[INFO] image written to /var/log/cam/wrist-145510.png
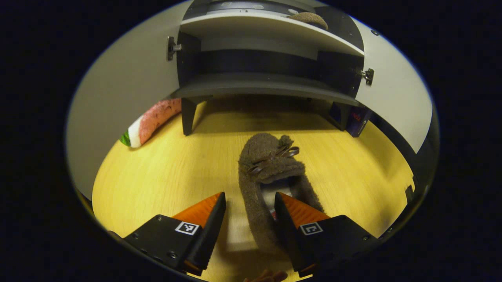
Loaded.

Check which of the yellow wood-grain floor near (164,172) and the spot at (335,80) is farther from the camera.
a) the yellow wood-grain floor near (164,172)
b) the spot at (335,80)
b

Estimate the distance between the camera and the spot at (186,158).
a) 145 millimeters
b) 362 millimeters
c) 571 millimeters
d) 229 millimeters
d

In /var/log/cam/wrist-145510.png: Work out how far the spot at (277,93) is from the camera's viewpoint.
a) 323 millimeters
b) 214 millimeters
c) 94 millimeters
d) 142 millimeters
b

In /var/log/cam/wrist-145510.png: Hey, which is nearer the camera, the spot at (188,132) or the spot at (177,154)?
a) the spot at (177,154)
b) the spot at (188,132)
a

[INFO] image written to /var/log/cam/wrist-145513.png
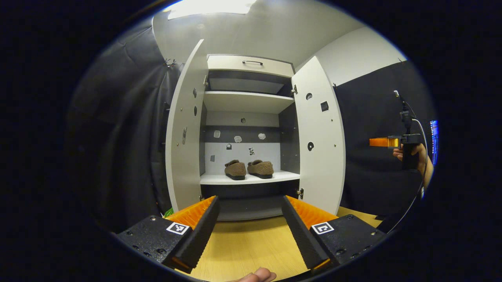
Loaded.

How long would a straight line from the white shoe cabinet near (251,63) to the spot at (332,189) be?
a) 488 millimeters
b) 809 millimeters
b

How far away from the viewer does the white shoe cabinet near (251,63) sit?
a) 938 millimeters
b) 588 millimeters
b

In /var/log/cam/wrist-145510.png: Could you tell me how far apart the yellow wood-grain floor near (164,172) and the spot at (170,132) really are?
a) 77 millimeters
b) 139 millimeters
b

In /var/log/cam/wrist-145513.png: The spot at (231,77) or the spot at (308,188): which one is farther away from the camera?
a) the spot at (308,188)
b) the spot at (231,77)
b

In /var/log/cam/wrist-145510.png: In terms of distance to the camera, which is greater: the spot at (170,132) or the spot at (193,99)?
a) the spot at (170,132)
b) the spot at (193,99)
a

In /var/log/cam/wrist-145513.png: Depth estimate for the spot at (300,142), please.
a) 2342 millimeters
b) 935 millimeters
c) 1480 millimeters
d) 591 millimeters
d

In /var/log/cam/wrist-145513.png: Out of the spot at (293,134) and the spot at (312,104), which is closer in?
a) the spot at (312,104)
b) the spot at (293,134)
a

